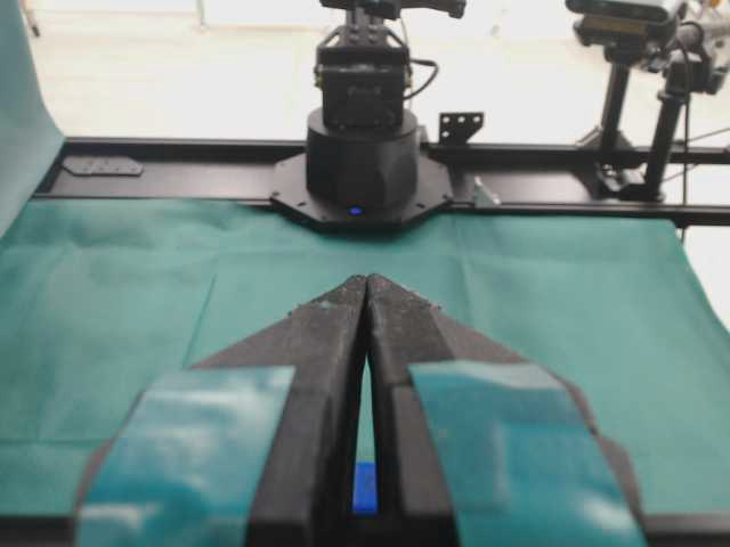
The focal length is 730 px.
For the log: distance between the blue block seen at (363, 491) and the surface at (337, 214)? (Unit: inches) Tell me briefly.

~14.9 inches

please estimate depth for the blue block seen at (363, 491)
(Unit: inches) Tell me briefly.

I'd say 15.7 inches.

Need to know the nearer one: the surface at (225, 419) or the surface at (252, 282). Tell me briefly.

The surface at (225, 419) is nearer the lens.

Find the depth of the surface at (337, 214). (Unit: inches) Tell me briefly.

About 28.9 inches.

